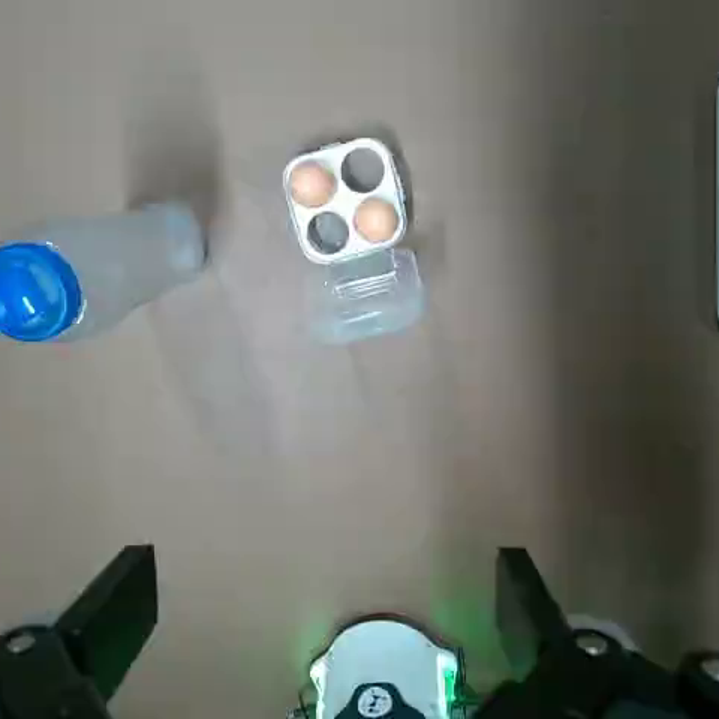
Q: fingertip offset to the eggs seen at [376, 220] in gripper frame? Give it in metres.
0.02 m right, 0.14 m up, 0.40 m forward
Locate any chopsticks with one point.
I can't see the chopsticks here.
